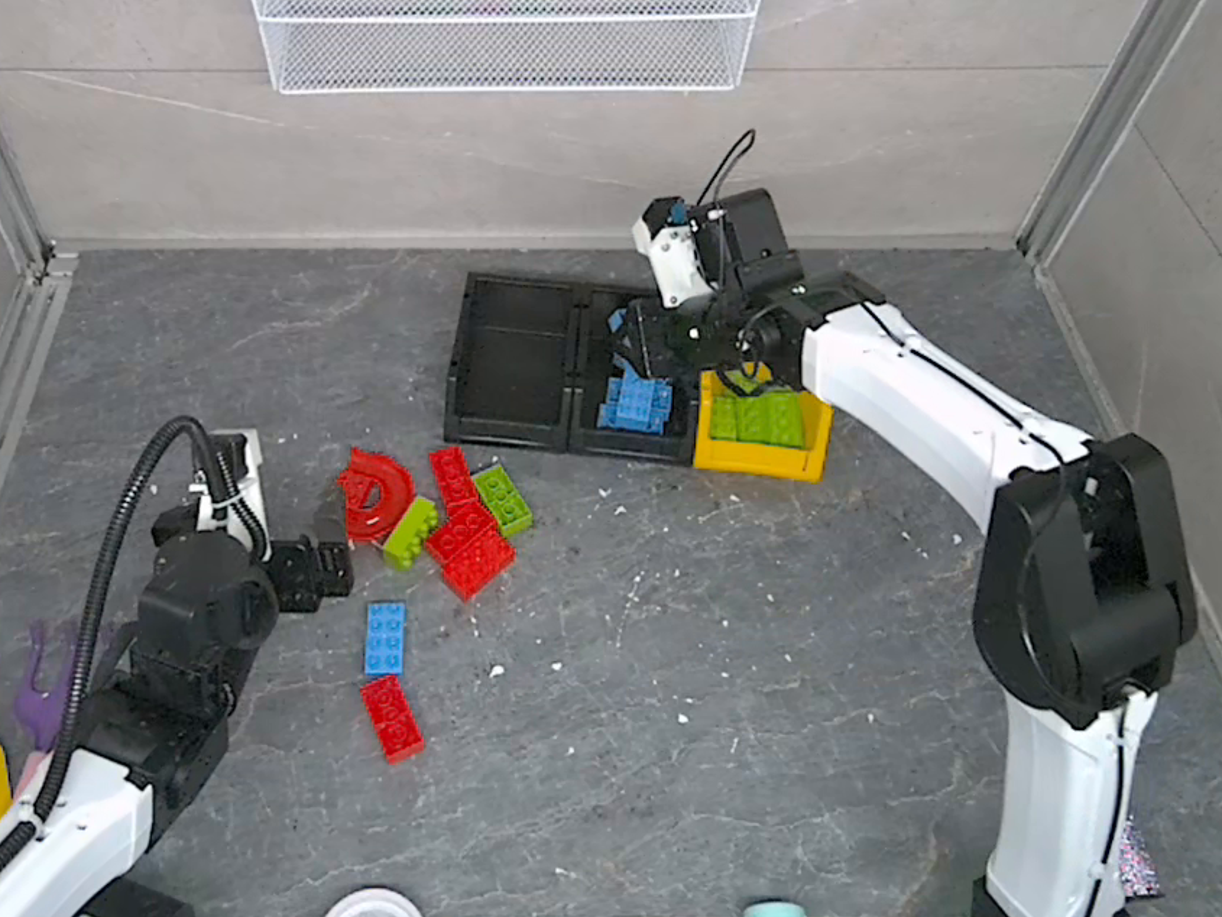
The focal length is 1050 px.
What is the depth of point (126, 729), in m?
0.610
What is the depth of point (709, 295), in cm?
82.3
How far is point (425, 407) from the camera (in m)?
1.089
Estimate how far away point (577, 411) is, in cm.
101.1
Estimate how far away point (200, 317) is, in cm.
116.4
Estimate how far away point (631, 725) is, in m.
0.880
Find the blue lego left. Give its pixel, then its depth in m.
(388, 625), 0.916 m
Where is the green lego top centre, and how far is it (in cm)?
(512, 514), 99.0 cm
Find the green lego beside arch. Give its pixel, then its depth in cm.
(417, 524), 97.0 cm
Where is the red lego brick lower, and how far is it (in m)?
(394, 719), 0.868 m
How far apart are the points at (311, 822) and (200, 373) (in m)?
0.478
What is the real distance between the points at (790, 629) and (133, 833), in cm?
58.9
